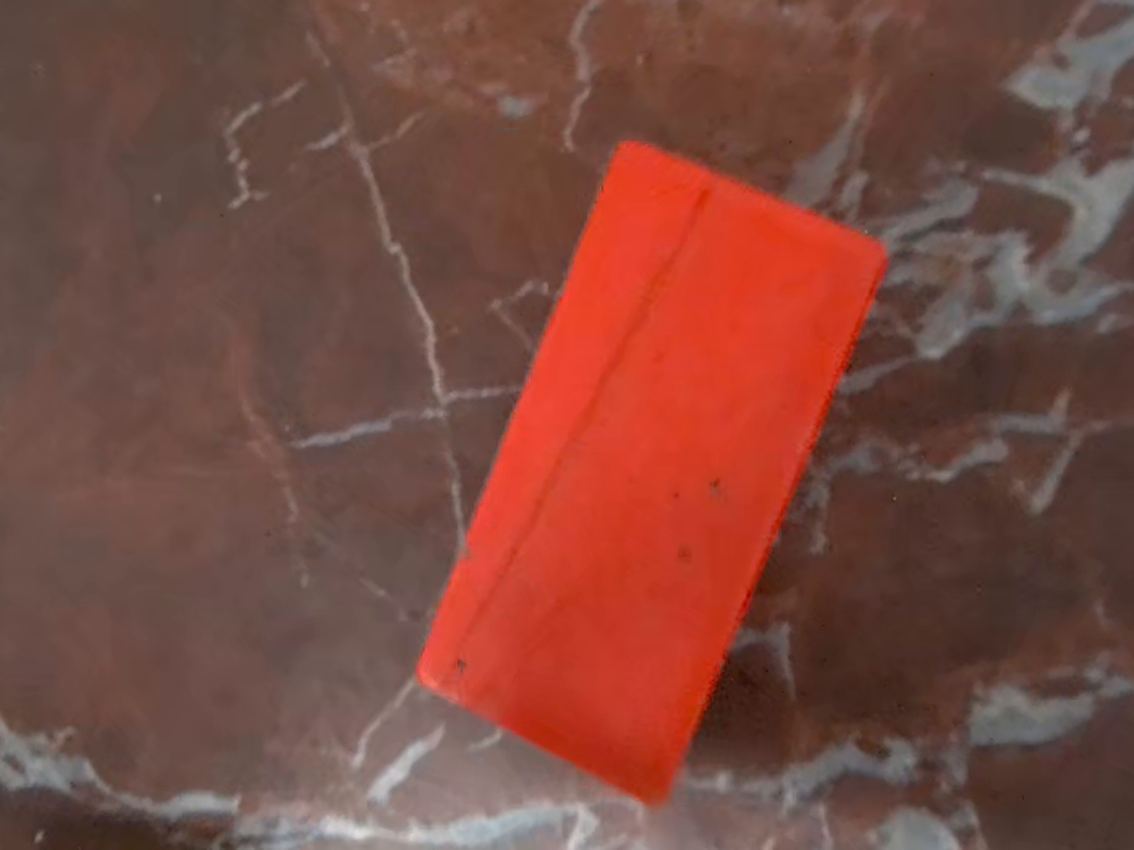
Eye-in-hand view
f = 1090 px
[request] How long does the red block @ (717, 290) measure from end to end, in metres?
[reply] about 0.059 metres
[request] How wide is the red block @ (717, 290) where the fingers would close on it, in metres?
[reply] about 0.030 metres
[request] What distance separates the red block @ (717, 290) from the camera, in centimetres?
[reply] about 11.3 centimetres
